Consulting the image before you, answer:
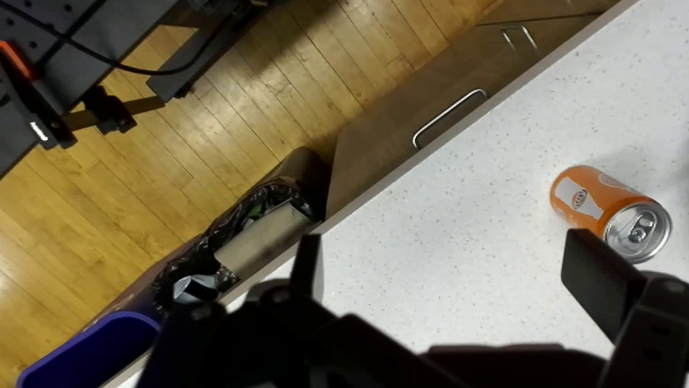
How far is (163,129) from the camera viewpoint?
1.312 m

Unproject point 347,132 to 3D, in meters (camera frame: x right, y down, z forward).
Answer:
(0.009, -0.160, 1.170)

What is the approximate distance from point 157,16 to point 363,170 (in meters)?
0.391

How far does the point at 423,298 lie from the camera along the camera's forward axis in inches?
18.98

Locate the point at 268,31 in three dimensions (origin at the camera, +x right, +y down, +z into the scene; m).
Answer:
(-0.202, -0.430, 1.210)

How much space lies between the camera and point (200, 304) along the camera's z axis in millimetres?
110

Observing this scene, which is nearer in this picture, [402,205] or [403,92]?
[402,205]

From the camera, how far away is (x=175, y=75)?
116.2 centimetres

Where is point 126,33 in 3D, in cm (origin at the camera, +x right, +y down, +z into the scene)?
(-20.3, -14.9, 42.9)

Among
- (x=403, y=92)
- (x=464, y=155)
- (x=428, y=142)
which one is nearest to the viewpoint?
(x=464, y=155)

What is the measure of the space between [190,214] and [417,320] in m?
1.053

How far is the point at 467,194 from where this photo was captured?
0.448m

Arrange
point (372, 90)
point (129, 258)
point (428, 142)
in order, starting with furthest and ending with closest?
1. point (129, 258)
2. point (372, 90)
3. point (428, 142)

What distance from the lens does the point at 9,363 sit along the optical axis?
5.347 feet

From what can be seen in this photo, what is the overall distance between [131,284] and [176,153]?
47.9cm

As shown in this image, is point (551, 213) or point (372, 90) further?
point (372, 90)

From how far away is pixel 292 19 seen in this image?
3.926 ft

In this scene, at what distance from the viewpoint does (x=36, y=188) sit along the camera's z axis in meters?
1.403

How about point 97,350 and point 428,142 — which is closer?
point 428,142

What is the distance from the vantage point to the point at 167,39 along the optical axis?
4.076 feet

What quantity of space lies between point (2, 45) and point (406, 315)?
1.540 ft

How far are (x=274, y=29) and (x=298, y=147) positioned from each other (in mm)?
318

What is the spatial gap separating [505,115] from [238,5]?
0.294m
